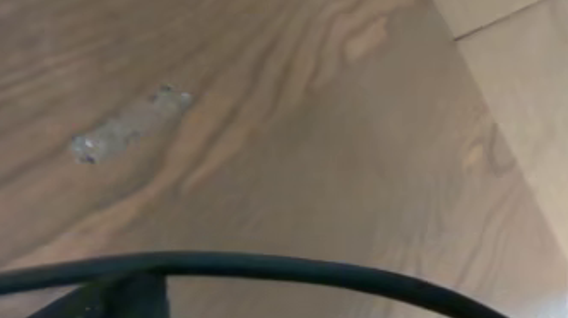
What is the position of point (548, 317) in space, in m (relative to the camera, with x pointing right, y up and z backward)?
(0.320, -0.194, -0.652)

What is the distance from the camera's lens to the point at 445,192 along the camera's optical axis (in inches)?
21.71

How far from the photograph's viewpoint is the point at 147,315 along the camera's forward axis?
0.111 meters

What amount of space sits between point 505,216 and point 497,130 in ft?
0.443

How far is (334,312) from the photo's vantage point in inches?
14.79

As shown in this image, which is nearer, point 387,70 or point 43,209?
point 43,209

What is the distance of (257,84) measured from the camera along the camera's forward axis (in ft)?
1.272

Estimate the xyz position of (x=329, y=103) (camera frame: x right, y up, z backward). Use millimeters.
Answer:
(37, 45, -444)

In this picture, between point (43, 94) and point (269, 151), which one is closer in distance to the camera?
point (43, 94)

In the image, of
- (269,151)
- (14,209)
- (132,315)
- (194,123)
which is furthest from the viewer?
(269,151)

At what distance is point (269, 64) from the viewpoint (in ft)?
1.325

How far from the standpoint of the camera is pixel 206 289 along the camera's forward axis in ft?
1.011

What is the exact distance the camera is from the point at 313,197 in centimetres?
39.6

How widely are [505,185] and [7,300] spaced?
1.931 ft

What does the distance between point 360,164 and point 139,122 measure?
0.654 feet

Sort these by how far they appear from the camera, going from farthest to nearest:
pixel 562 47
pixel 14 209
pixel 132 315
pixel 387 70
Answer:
pixel 562 47, pixel 387 70, pixel 14 209, pixel 132 315

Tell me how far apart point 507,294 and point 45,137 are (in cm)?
49.3

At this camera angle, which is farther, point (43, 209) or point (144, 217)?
point (144, 217)

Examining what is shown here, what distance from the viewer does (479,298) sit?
1.750ft

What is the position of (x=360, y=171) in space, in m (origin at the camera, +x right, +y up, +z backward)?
(0.062, -0.010, -0.448)

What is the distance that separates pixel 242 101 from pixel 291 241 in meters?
0.096

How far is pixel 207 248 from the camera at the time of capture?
0.317 metres

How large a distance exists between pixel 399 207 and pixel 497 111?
33.3cm
